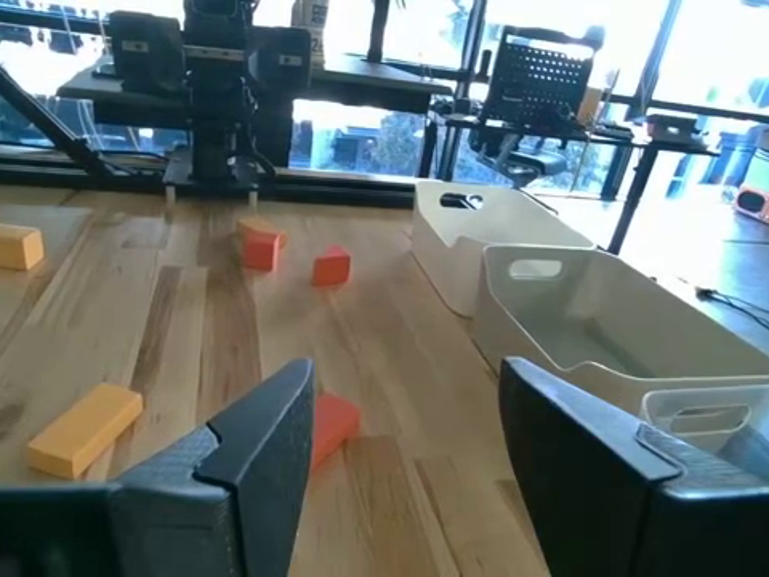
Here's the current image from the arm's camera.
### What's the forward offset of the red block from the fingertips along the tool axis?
7 inches.

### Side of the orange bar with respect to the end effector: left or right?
Left.

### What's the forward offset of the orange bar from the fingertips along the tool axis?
6 inches.

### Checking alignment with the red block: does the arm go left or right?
Left.

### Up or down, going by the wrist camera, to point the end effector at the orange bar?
Down.

